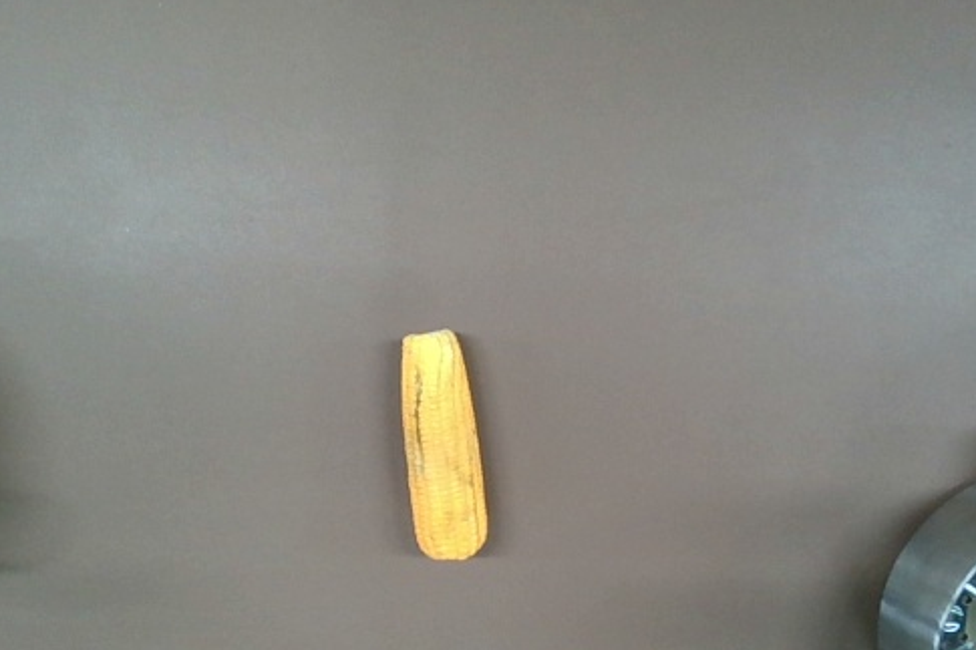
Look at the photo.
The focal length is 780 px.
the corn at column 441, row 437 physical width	2 in
